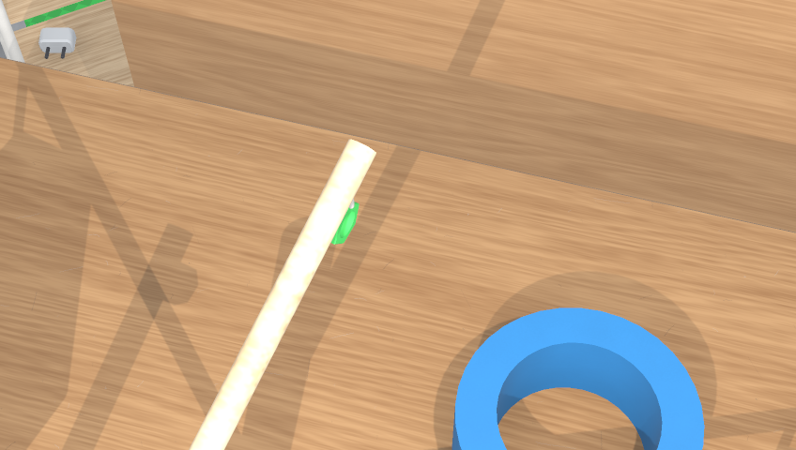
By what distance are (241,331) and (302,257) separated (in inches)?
13.05

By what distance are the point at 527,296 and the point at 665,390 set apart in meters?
0.11

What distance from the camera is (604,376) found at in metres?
0.64

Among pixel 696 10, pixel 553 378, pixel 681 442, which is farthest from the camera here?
pixel 696 10

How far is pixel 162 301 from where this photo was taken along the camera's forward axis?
0.69 metres

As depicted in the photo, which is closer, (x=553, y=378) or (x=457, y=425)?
(x=457, y=425)

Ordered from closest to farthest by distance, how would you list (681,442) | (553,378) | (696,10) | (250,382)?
(250,382) → (681,442) → (553,378) → (696,10)

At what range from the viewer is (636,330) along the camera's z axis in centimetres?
62.4

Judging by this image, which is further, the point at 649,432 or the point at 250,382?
the point at 649,432

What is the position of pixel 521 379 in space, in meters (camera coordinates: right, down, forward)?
(0.060, 0.075, 0.635)

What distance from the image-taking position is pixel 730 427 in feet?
2.13

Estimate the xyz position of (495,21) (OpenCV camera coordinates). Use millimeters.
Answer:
(70, -147, 940)

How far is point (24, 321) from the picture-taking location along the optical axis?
684 millimetres

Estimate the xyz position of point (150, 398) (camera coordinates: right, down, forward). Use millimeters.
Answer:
(-125, 88, 658)

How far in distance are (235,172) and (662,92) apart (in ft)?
1.20

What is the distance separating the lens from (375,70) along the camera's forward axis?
102.4 centimetres

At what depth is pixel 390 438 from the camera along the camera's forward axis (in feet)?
2.12

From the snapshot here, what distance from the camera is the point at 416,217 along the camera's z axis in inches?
28.28

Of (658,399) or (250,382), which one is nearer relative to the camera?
(250,382)

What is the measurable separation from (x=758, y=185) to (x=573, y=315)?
0.43 meters

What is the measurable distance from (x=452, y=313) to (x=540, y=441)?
8.4cm

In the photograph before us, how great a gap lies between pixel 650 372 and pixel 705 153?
1.381 feet

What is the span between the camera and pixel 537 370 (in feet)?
2.10
